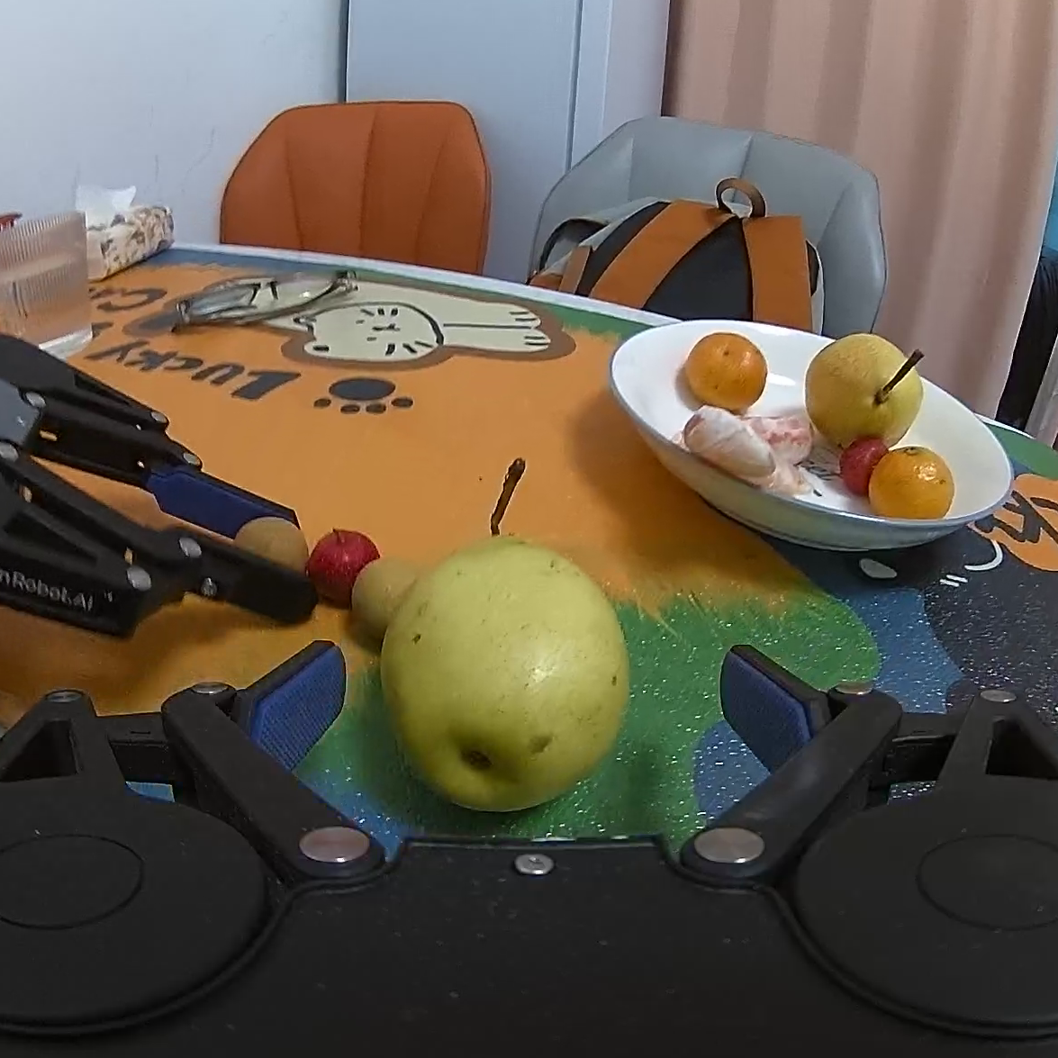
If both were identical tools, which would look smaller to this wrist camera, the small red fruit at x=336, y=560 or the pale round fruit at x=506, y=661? The small red fruit
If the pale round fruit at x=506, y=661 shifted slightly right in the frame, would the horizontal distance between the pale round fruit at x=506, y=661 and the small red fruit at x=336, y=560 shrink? No
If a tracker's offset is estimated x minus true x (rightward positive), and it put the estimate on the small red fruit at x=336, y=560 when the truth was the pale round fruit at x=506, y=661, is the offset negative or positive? Negative
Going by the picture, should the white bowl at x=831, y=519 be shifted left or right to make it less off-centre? Left
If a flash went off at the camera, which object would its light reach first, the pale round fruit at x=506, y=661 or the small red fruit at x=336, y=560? The pale round fruit
